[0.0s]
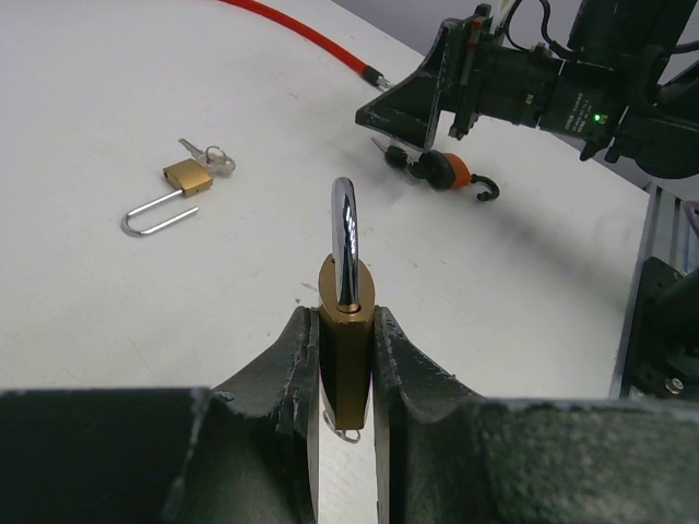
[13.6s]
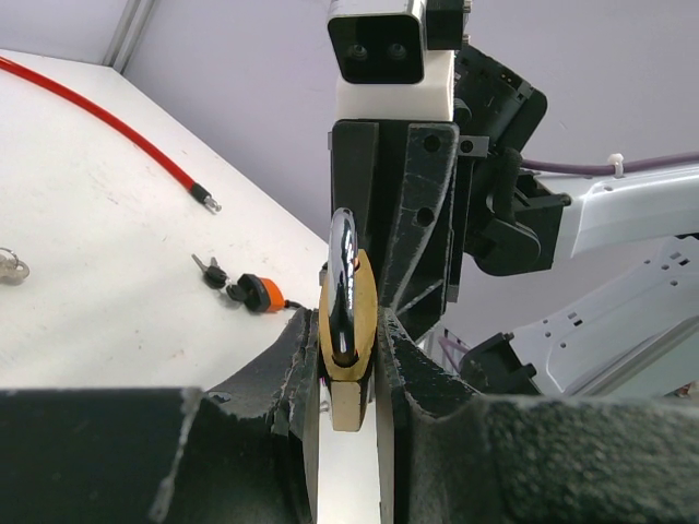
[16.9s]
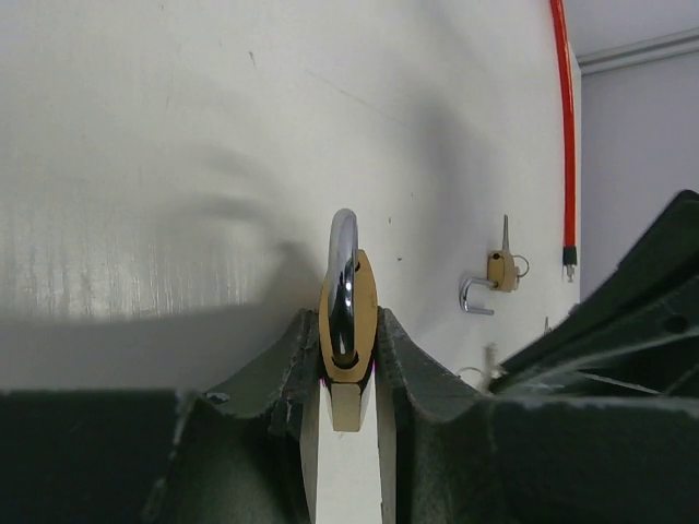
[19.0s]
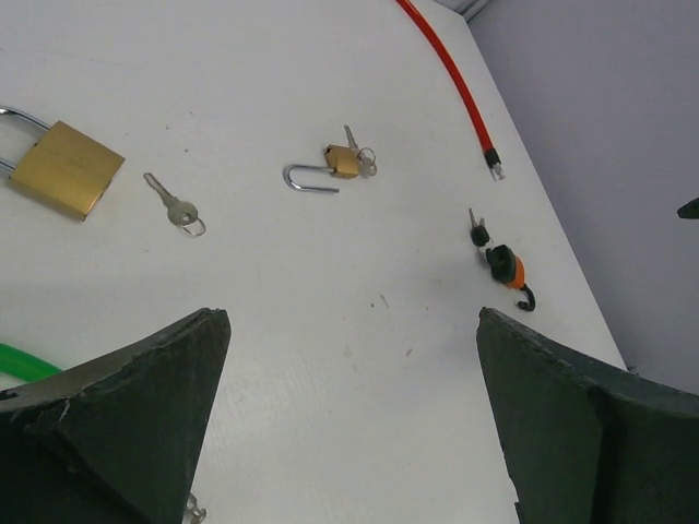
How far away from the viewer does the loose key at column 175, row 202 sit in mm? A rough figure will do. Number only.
287
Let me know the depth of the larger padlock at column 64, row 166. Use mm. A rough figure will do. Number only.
233
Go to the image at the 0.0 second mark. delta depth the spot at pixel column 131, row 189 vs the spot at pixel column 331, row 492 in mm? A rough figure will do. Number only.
92
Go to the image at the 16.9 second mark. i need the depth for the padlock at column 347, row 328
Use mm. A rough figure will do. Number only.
114
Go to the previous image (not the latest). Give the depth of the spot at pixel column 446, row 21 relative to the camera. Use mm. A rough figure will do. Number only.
257
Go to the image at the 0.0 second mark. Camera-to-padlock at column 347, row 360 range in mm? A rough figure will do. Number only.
123
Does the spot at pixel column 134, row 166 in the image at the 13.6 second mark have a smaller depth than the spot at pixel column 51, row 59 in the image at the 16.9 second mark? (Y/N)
N
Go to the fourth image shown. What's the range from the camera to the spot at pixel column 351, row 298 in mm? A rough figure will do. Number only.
357
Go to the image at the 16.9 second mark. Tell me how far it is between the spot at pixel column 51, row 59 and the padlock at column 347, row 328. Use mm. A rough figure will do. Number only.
90
